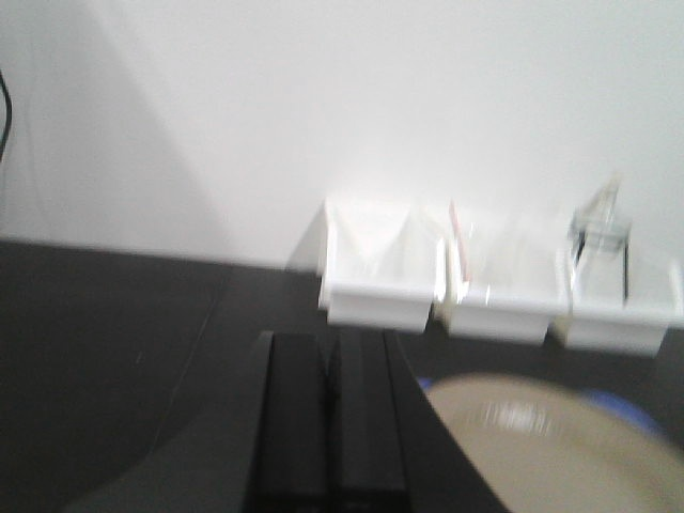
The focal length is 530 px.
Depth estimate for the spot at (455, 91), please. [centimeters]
About 83.4 centimeters from the camera.

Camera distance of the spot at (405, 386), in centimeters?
9.4 centimeters.

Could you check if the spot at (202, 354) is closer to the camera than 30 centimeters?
No.

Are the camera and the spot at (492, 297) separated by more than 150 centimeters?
No.

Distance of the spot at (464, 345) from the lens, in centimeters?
It's 66.8 centimeters away.

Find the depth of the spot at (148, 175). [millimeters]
I'd estimate 835 millimeters.

